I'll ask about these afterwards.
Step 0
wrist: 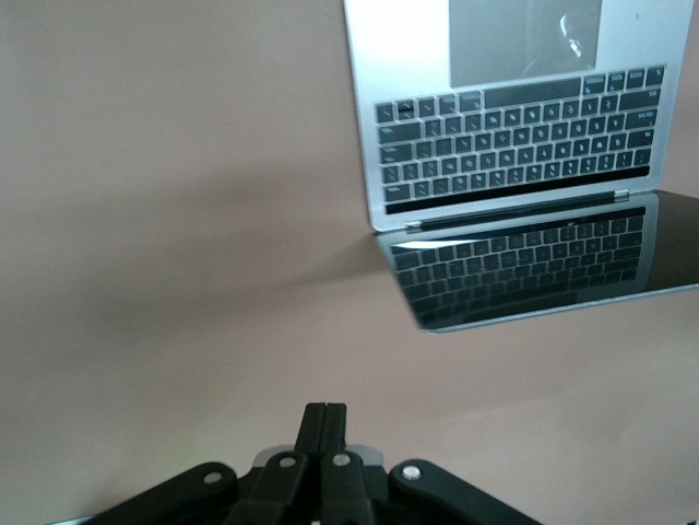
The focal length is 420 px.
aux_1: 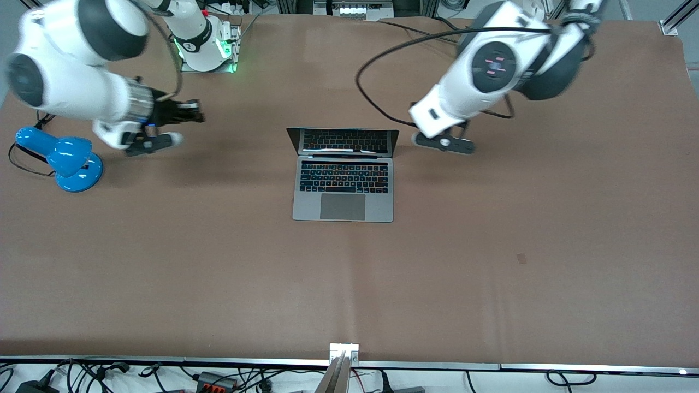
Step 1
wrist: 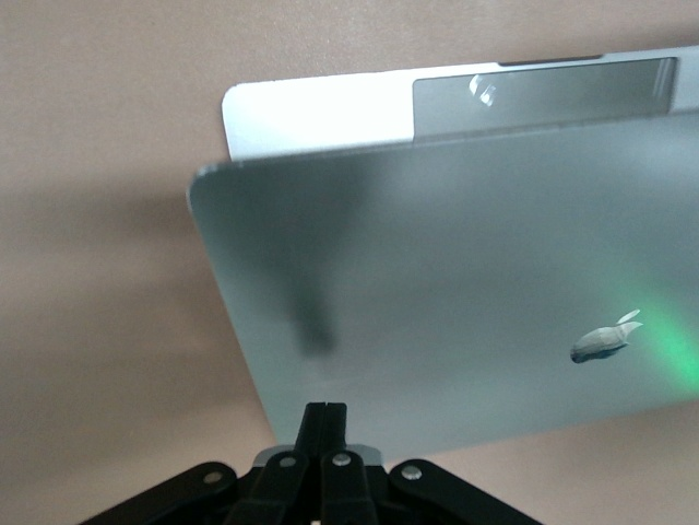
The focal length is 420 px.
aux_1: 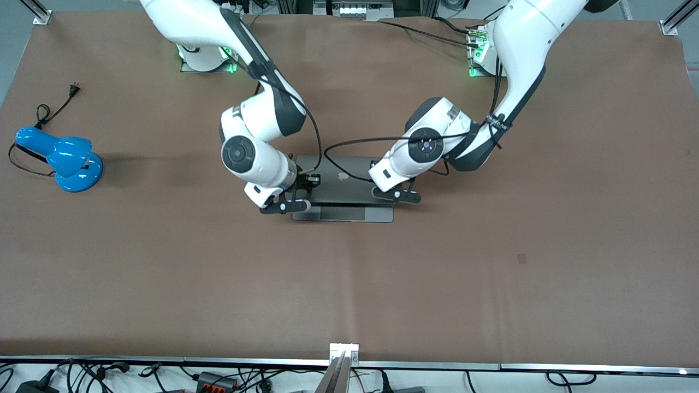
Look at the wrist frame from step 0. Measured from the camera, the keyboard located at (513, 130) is 39.5 centimetres away.
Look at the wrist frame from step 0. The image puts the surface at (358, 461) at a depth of 11.7 centimetres.
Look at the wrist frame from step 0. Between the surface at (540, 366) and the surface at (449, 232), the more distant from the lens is the surface at (540, 366).
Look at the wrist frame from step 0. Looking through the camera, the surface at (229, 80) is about 36.0 centimetres away.
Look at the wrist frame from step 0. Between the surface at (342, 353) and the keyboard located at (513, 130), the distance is 29.1 centimetres.
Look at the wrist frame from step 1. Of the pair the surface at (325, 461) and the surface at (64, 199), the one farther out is the surface at (64, 199).
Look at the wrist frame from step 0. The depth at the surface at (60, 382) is 46.2 centimetres.
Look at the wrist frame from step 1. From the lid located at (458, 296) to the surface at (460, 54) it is 11.1 centimetres.
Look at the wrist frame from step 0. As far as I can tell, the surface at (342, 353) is 48.3 centimetres from the camera.
